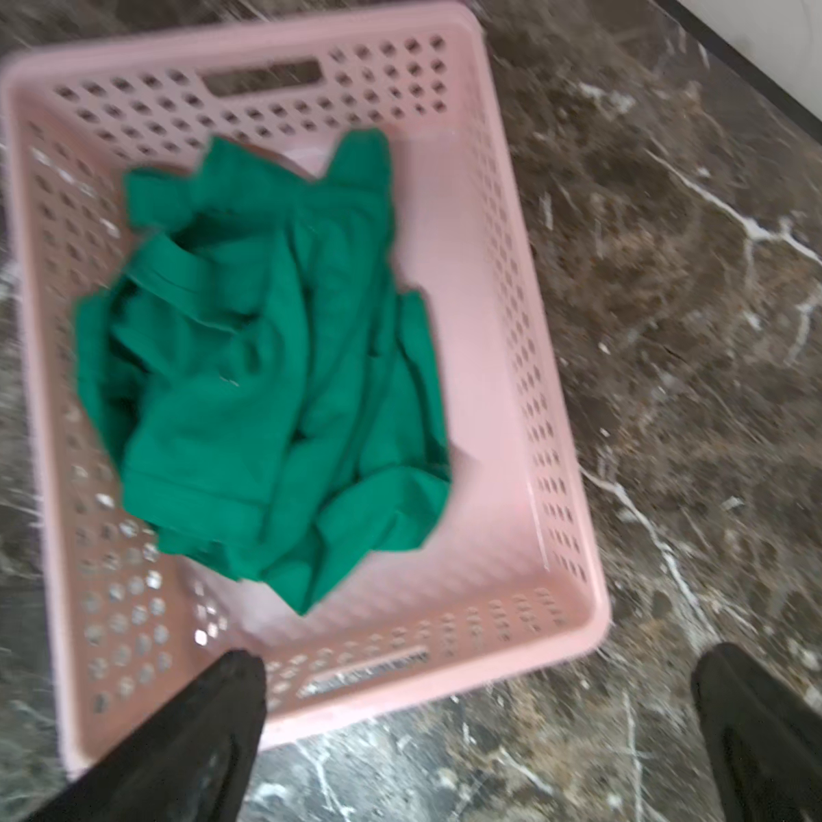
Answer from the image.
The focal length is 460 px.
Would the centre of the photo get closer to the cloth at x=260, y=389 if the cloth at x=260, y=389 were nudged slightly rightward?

Yes

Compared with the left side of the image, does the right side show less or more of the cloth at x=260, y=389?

Less

